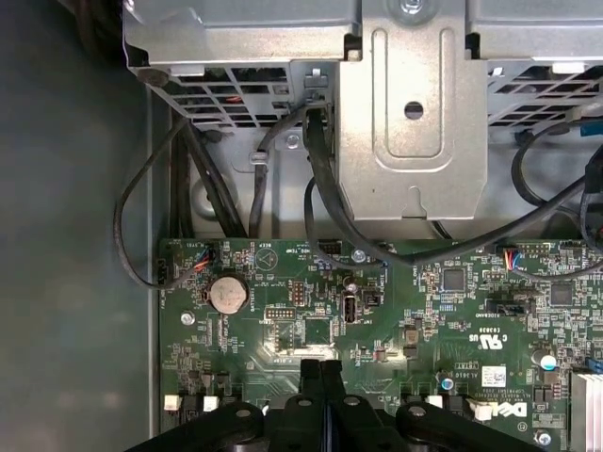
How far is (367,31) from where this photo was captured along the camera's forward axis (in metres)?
0.122

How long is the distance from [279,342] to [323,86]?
0.442ft

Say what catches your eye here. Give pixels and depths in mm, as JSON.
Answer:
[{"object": "green motherboard", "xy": [310, 301], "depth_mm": 206}]

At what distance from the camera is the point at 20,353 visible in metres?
0.113

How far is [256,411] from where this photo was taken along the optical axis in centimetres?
11.1

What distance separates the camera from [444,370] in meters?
0.203

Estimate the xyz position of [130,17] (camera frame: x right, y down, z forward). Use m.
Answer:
(-0.057, -0.072, 0.126)

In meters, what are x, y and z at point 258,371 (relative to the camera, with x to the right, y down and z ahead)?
(-0.023, 0.078, 0.207)

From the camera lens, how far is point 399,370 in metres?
0.204

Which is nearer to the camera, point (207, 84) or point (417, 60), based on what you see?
point (417, 60)

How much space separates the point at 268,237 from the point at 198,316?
0.196ft

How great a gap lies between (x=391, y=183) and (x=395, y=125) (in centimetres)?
1.9

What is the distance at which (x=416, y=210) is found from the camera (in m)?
0.123

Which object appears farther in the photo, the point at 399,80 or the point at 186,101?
the point at 186,101

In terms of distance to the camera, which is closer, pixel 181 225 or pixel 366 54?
pixel 366 54

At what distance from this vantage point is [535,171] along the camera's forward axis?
0.705 feet

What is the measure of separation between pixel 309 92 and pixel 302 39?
30mm

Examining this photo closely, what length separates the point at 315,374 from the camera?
140 mm
